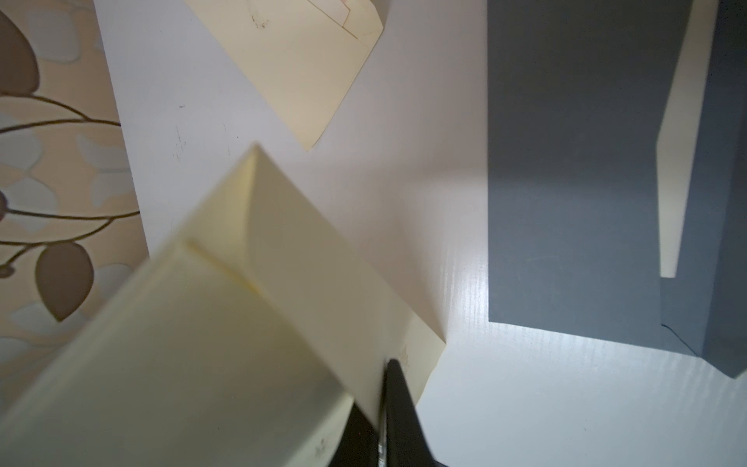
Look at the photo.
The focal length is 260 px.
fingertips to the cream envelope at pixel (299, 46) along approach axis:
20.0 cm
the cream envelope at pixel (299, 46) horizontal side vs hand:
Left
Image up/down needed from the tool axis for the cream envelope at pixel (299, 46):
Up
